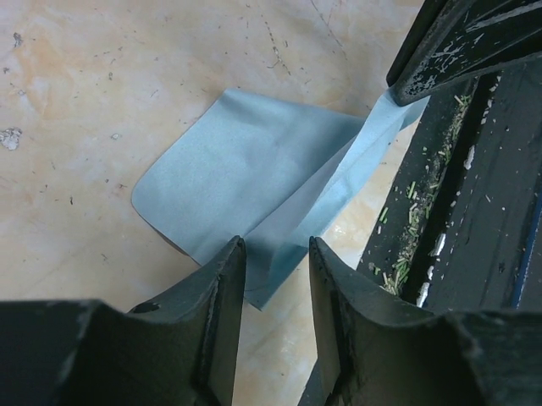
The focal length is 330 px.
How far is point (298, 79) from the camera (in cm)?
18.0
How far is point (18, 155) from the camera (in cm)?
13.2
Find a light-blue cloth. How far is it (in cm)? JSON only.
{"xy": [266, 169], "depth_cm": 16.4}
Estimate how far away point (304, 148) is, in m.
0.173
